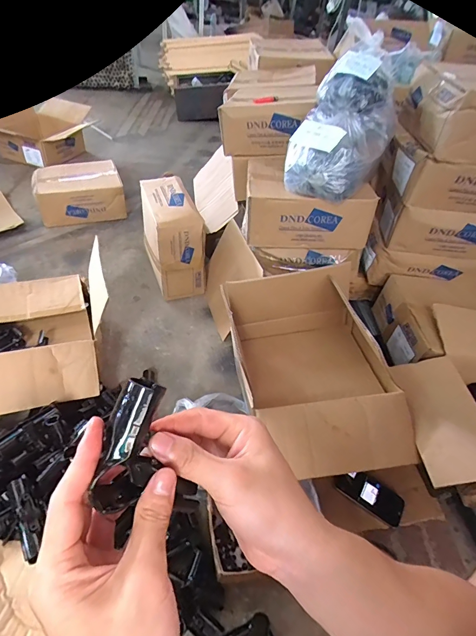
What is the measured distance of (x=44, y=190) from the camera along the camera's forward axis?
1369 millimetres

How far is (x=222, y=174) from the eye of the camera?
1353mm

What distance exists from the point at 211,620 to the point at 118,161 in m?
2.301

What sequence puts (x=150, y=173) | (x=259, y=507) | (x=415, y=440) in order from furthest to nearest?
(x=150, y=173), (x=415, y=440), (x=259, y=507)

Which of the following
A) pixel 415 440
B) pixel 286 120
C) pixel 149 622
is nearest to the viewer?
pixel 149 622

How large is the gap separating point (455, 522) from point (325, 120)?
3.228 feet

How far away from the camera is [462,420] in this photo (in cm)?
68.4

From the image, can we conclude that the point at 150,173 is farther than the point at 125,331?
Yes

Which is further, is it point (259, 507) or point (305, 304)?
point (305, 304)

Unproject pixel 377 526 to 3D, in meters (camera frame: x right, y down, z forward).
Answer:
(0.289, 0.431, 0.722)

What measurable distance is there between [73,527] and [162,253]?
903mm

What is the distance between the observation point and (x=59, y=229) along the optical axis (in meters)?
1.431

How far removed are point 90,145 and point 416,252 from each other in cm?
210.6

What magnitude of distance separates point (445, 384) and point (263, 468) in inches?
25.12

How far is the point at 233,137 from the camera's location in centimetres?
108.9

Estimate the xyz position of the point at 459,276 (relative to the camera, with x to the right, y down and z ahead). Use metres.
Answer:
(0.621, -0.116, 0.977)

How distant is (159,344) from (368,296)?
67.5 cm

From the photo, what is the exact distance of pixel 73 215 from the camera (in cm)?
143.1

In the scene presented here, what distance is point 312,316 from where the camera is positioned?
0.903 m

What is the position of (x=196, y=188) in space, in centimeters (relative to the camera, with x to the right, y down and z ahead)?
(-18.3, -56.4, 152.1)

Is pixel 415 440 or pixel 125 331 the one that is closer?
pixel 415 440

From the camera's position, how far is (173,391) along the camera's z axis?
90.2 cm

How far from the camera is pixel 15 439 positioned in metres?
0.635
